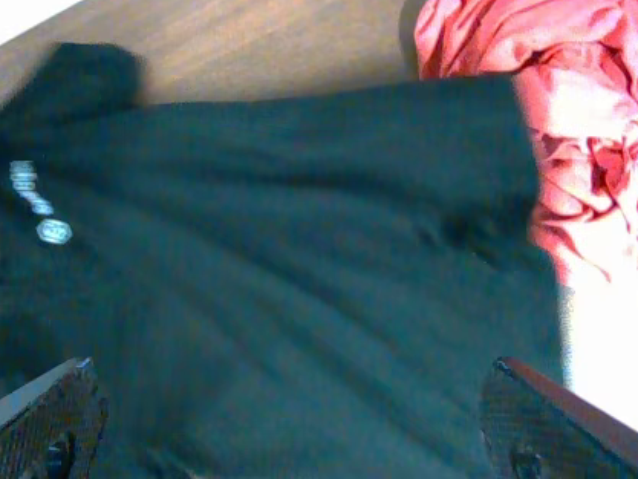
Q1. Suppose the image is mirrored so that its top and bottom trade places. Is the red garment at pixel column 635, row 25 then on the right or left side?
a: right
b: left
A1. a

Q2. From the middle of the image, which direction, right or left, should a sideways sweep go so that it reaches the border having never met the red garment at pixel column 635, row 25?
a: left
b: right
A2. a

